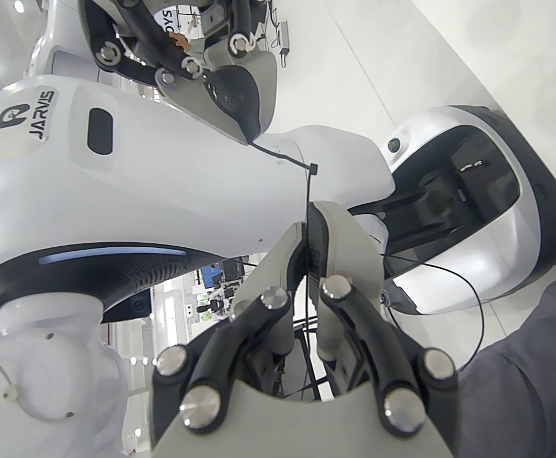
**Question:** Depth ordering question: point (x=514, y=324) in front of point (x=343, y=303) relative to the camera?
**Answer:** no

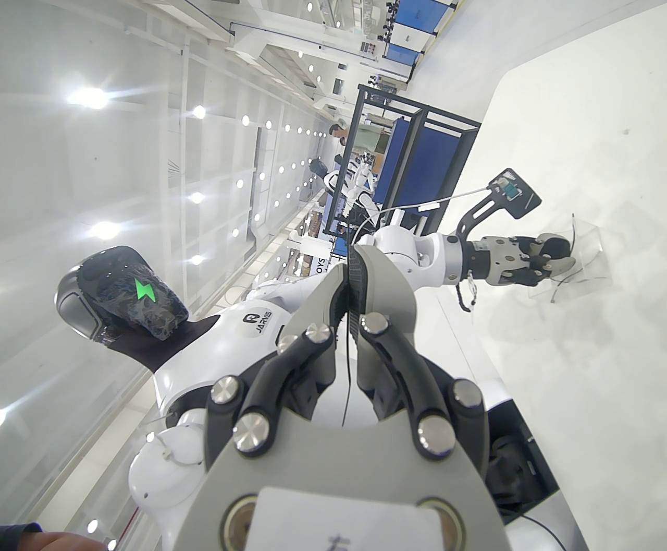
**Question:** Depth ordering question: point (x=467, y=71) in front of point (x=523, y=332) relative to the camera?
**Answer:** no

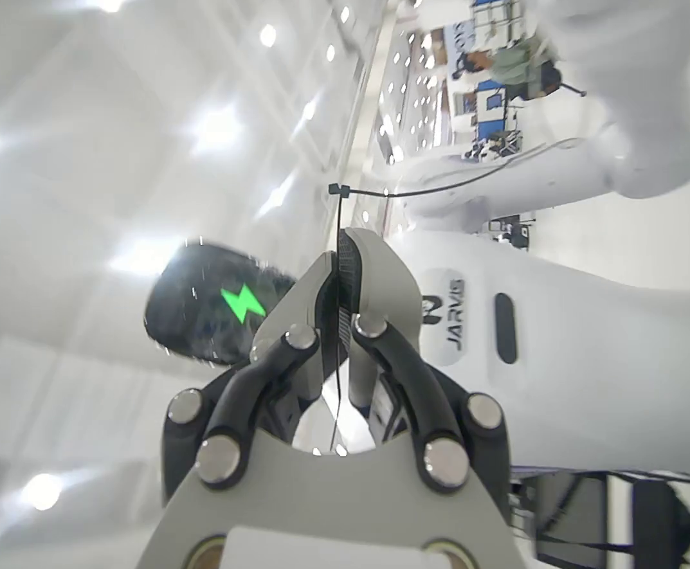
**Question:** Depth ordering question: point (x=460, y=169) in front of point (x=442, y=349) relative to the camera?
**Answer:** no

